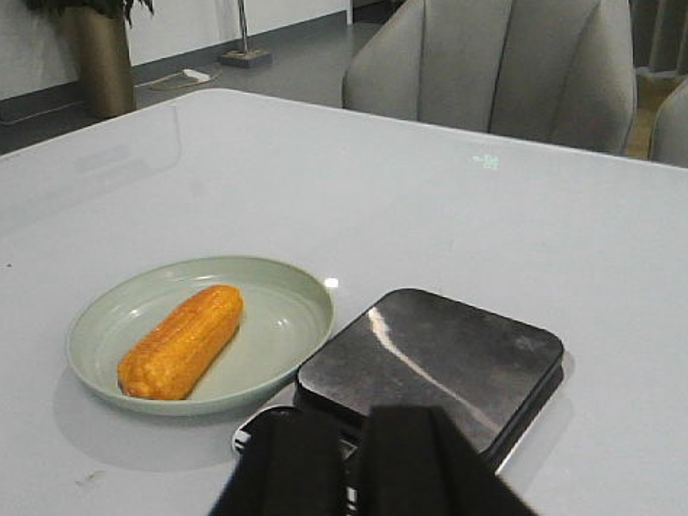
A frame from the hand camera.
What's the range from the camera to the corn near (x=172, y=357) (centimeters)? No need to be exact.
The corn near (x=172, y=357) sits about 47 cm away.

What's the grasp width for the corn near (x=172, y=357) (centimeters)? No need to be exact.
About 4 cm.

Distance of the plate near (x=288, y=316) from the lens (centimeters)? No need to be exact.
I'd estimate 57 cm.

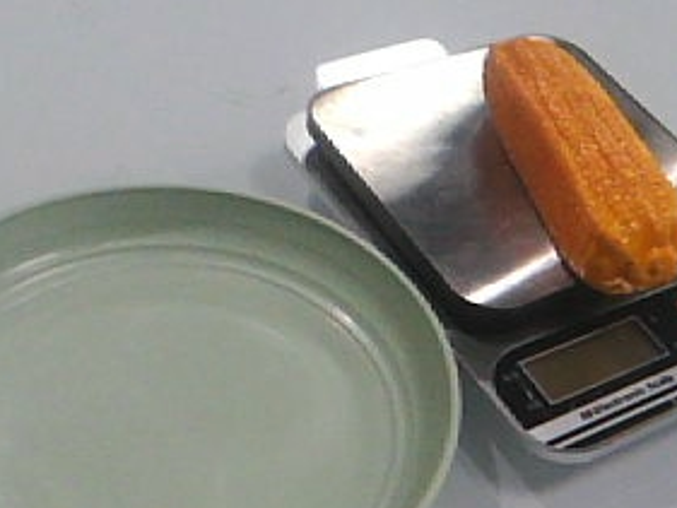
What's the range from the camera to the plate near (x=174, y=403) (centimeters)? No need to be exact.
The plate near (x=174, y=403) sits about 41 cm away.

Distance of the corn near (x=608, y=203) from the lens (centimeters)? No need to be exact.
I'd estimate 40 cm.

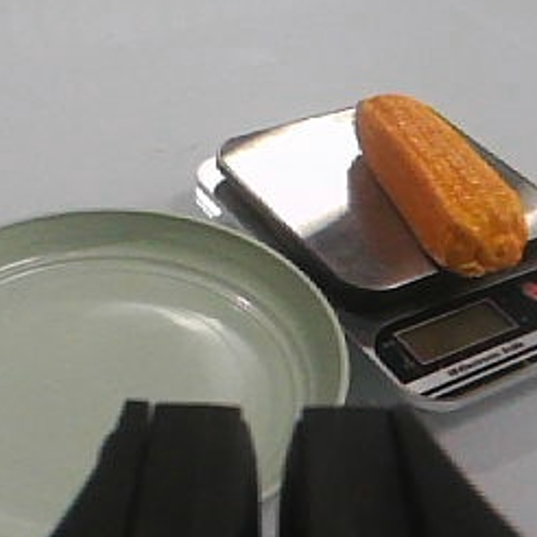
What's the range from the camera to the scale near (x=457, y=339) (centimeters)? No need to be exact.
The scale near (x=457, y=339) sits about 46 cm away.

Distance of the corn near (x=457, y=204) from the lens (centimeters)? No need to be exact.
I'd estimate 46 cm.

